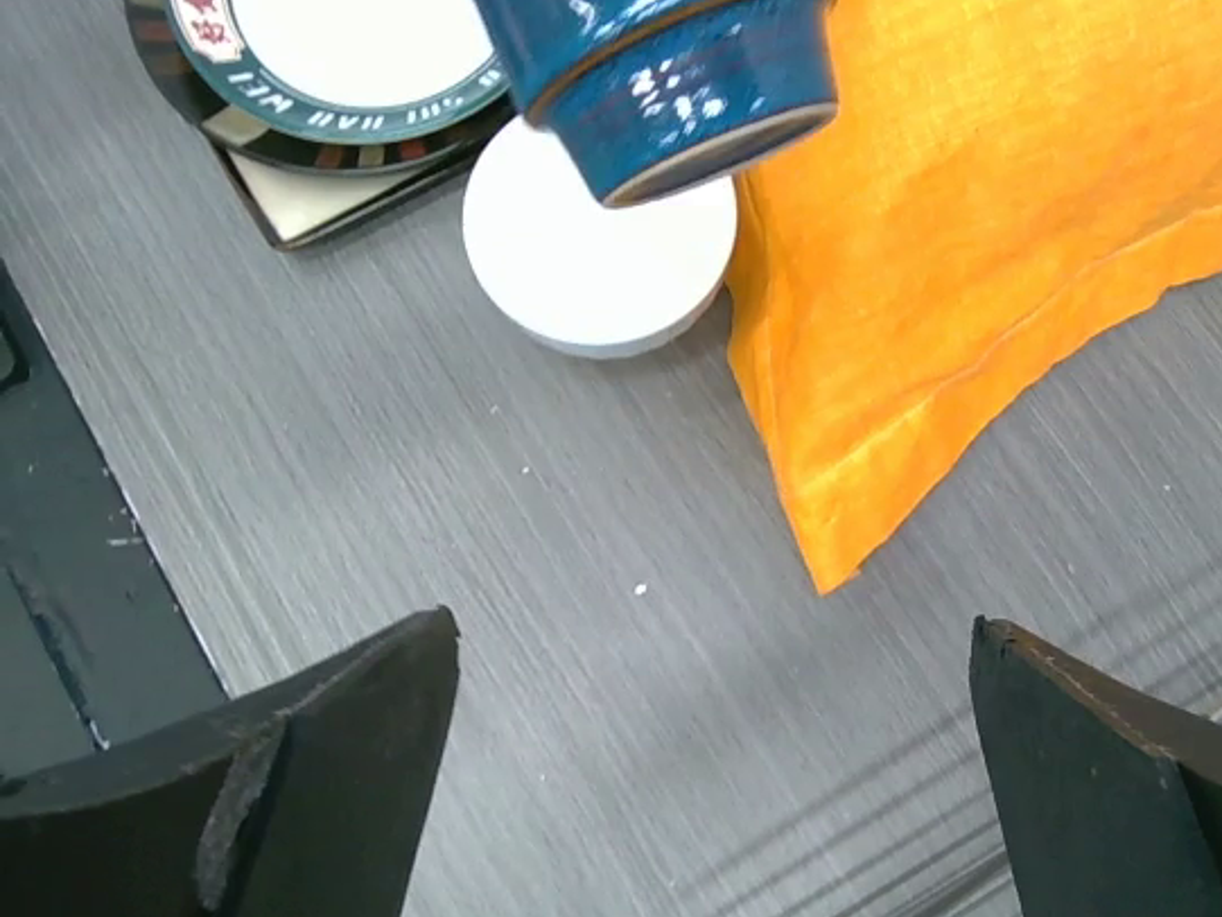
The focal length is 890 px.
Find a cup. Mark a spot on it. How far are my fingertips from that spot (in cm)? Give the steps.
Where the fingertips would meet: pixel (710, 637), depth: about 14.9 cm
Cup: pixel (665, 89), depth: about 14.4 cm
Forward = object depth - fingertip depth = 14.4 - 14.9 = -0.5 cm
Right of the fingertips: about -0.7 cm
Down from the fingertips: about -9.0 cm
Total distance = sqrt(forward^2 + right^2 + down^2) = sqrt((-0.5)^2 + (-0.7)^2 + (-9.0)^2) = 9.0 cm
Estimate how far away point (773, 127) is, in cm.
15.4
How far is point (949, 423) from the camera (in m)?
0.397
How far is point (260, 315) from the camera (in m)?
0.439
